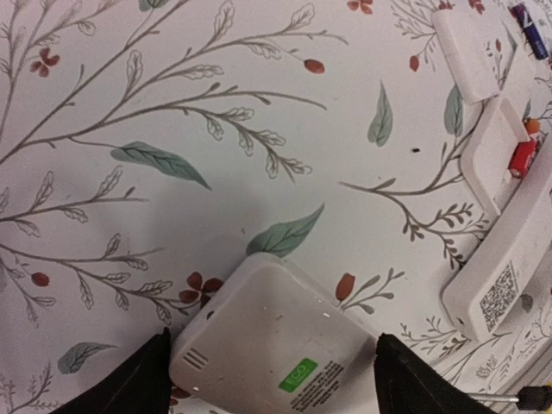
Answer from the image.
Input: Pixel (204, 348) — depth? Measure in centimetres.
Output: 8.1 centimetres
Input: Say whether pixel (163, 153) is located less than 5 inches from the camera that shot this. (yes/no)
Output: yes
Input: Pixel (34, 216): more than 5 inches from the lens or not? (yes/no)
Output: no
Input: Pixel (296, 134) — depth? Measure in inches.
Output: 4.0 inches
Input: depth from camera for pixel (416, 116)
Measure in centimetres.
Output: 11.1 centimetres
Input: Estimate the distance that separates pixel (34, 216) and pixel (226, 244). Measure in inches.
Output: 2.8 inches
